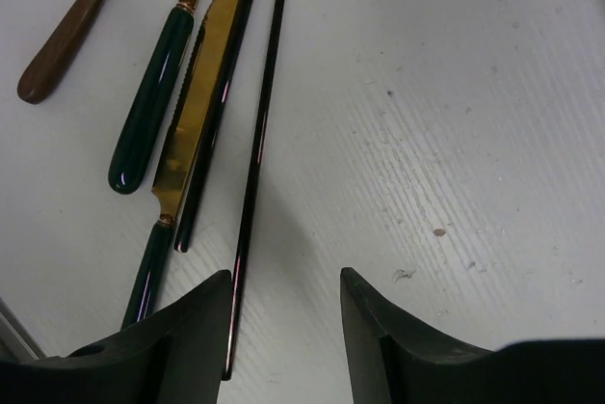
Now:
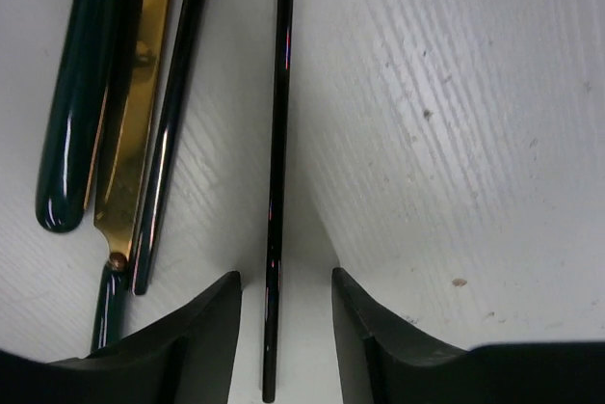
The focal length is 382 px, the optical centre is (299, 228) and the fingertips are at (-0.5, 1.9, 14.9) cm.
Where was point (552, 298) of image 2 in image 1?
[519, 244]
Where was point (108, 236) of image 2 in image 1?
[161, 199]
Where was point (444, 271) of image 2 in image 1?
[425, 222]
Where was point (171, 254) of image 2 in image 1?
[210, 215]
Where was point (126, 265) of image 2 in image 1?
[172, 223]
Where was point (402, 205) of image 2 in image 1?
[382, 164]
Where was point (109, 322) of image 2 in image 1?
[151, 276]
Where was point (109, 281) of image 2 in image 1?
[156, 237]
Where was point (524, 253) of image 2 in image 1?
[485, 201]
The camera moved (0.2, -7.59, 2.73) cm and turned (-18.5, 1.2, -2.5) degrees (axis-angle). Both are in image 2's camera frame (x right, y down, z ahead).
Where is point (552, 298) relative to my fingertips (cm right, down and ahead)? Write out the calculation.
In image 1: (519, 244)
Lens distortion: small
Without the rotation = (519, 244) rotated by (18.5, -1.2, 2.5) degrees = (518, 128)
Parallax in y = 128 − 298 = -170 px
Pixels from centre = 128 − 228 = -100 px
Depth = (focal length × move down − pixels from centre × move ahead) ÷ parallax = (382 × (-7.59) − (-100) × 2.73) ÷ (-170) = (-2899.38 − (-273)) ÷ (-170) = -2626.38 ÷ (-170) = 15.4 cm
Right of the camera = (x − centre x) × depth ÷ focal length = (552 − 299) × 15.4 ÷ 382 = 10.2 cm
Down from the camera = (y − centre y) × depth ÷ focal length = (298 − 228) × 15.4 ÷ 382 = 2.8 cm
From the fingertips = (right, down, depth) − fingertips = (10.2, 2.8, 15.4) − (-0.5, 1.9, 14.9) = (10.7, 0.9, 0.5) cm
Between the fingers? no
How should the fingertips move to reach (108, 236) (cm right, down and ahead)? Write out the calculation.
In image 1: (161, 199)
Lens distortion: small
Without the rotation = (161, 199) rotated by (18.5, -1.2, 2.5) degrees = (144, 59)
Parallax in y = 59 − 236 = -177 px
Pixels from centre = 59 − 228 = -169 px
Depth = (focal length × move down − pixels from centre × move ahead) ÷ parallax = (382 × (-7.59) − (-169) × 2.73) ÷ (-177) = (-2899.38 − (-461.37)) ÷ (-177) = -2438.01 ÷ (-177) = 13.8 cm
Right of the camera = (x − centre x) × depth ÷ focal length = (108 − 299) × 13.8 ÷ 382 = -6.9 cm
Down from the camera = (y − centre y) × depth ÷ focal length = (236 − 228) × 13.8 ÷ 382 = 0.3 cm
From the fingertips = (right, down, depth) − fingertips = (-6.9, 0.3, 13.8) − (-0.5, 1.9, 14.9) = (-6.4, -1.6, -1.1) cm
Between the fingers? no
